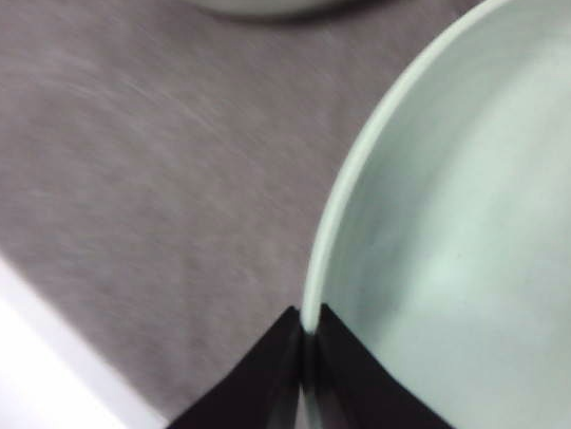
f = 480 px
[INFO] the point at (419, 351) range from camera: 15.1 centimeters.
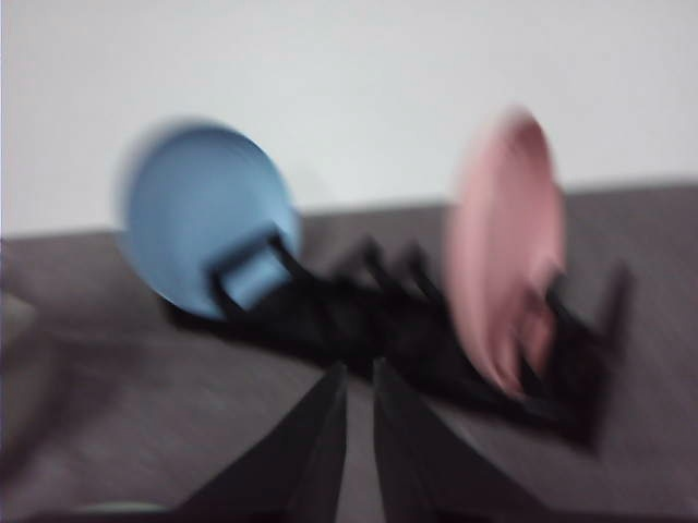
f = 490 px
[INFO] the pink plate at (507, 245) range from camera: 37.7 centimeters.
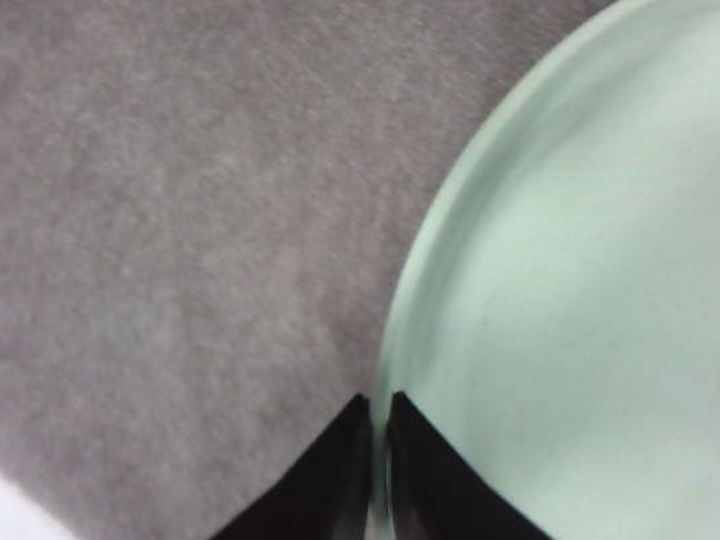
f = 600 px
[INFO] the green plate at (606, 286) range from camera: 15.0 centimeters.
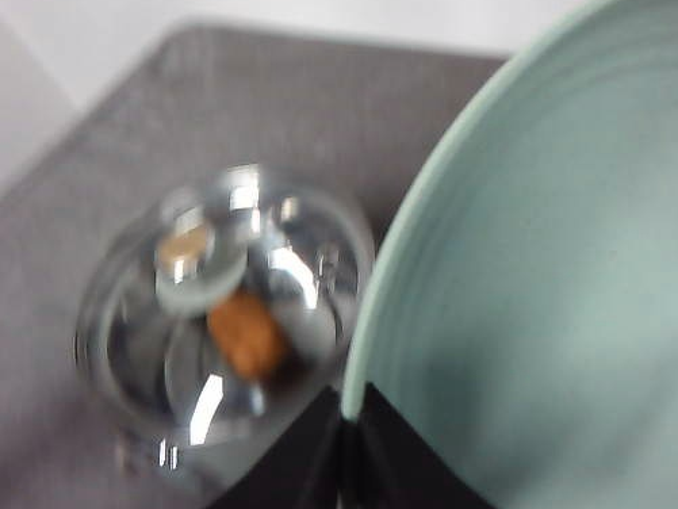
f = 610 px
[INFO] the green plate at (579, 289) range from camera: 15.8 centimeters.
